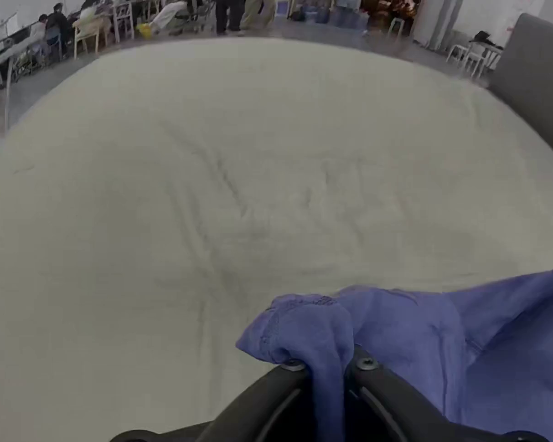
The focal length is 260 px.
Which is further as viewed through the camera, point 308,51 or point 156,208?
point 308,51

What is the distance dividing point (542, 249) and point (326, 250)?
0.40 m

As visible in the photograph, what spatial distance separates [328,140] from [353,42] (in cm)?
450.8

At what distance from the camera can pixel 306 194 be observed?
338mm

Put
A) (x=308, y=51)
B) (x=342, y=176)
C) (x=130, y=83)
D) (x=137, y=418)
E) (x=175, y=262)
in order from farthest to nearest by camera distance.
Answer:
1. (x=308, y=51)
2. (x=130, y=83)
3. (x=342, y=176)
4. (x=175, y=262)
5. (x=137, y=418)

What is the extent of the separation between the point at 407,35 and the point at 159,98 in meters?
7.74

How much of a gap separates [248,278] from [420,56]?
5515 millimetres

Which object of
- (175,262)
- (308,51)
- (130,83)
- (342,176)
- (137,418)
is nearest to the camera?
(137,418)

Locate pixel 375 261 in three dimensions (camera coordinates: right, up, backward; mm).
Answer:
(110, -46, -274)

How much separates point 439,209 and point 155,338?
1.298ft

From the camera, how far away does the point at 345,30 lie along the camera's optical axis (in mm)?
4490

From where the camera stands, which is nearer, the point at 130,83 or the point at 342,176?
the point at 342,176

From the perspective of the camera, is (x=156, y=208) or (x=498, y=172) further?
(x=498, y=172)

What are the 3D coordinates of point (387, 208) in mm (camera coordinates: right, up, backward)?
(149, 19, -327)

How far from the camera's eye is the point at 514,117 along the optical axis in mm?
715

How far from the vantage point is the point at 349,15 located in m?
4.35

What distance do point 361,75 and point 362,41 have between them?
4436 millimetres

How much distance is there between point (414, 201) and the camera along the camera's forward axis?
338mm

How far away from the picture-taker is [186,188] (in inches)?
13.42

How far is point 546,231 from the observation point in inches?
12.11

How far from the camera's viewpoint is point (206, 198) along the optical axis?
0.33 m

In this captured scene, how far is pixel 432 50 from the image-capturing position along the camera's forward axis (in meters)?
4.50

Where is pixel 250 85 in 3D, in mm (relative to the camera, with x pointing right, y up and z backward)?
(-72, 325, -576)
